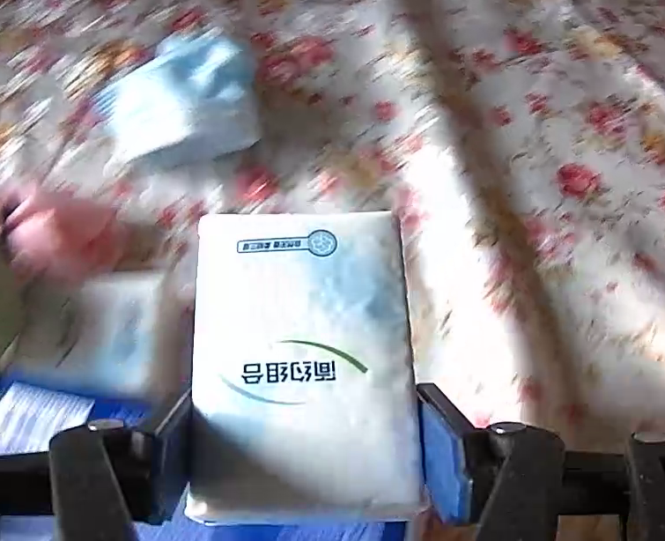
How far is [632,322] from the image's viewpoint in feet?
0.853

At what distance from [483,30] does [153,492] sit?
1.176 feet

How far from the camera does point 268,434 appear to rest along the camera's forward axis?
0.402 feet

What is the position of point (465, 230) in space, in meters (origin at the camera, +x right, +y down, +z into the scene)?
(0.057, -0.017, 0.276)

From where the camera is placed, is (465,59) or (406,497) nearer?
(406,497)

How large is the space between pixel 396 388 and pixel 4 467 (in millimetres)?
74

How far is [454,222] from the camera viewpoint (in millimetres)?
283

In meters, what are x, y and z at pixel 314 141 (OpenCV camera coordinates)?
(-0.009, -0.066, 0.330)

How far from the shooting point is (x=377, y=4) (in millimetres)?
376

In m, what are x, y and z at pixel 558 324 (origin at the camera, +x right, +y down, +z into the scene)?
(0.096, 0.024, 0.267)

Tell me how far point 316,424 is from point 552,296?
0.593 ft

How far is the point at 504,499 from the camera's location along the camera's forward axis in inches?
2.98

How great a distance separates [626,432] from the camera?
23.5 cm

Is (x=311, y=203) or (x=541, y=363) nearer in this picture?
(x=541, y=363)

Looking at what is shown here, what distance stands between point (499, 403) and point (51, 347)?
0.181 metres

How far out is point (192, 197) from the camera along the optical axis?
320 mm

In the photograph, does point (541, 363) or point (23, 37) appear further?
point (23, 37)

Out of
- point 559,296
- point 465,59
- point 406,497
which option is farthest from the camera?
point 465,59

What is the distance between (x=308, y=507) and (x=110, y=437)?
41 mm

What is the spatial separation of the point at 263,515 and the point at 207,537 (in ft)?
0.231

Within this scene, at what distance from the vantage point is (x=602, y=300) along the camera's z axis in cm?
26.8

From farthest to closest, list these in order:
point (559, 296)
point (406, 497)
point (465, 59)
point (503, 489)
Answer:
point (465, 59) > point (559, 296) > point (406, 497) > point (503, 489)

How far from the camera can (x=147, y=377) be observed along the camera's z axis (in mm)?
250
